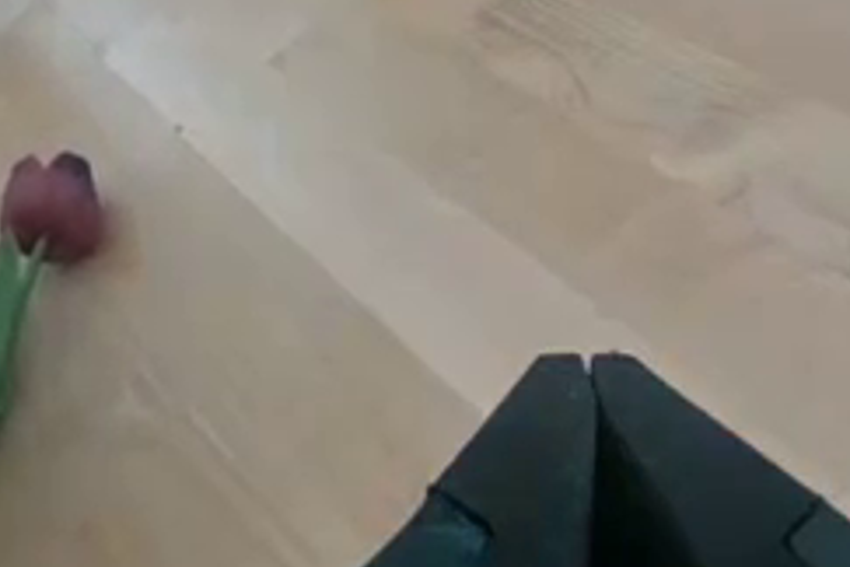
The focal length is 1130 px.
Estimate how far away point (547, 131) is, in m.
0.385
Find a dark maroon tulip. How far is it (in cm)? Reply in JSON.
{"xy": [50, 204], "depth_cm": 42.8}
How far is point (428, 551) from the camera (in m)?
0.066
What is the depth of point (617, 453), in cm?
8.4
